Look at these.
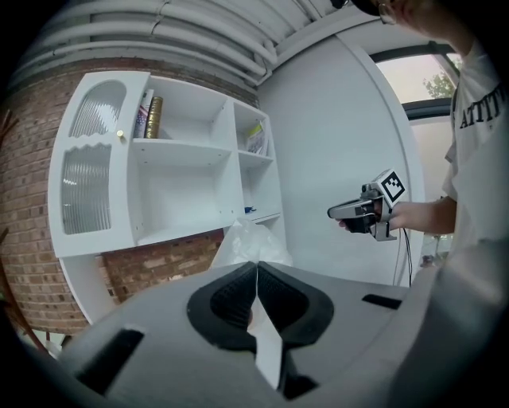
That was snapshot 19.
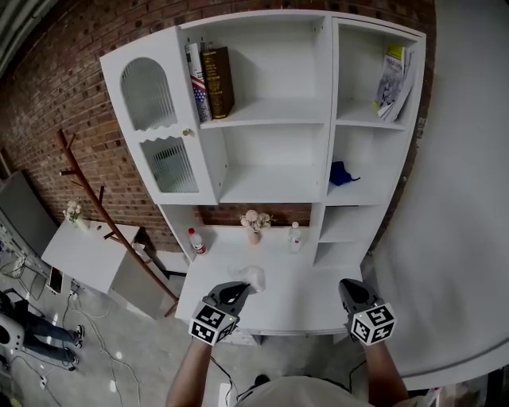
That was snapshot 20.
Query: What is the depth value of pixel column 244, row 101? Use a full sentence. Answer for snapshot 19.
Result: The estimated depth of pixel column 244, row 101 from the camera is 100.2 cm.
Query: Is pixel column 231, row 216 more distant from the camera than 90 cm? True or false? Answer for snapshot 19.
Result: false
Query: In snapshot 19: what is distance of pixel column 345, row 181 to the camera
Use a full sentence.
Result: Looking through the camera, pixel column 345, row 181 is about 70.4 cm away.
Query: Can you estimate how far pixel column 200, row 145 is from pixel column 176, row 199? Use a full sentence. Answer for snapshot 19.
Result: Taking depth into account, pixel column 176, row 199 and pixel column 200, row 145 are 30.6 cm apart.
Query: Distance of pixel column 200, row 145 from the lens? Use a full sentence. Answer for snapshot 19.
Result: The estimated depth of pixel column 200, row 145 from the camera is 40.5 cm.
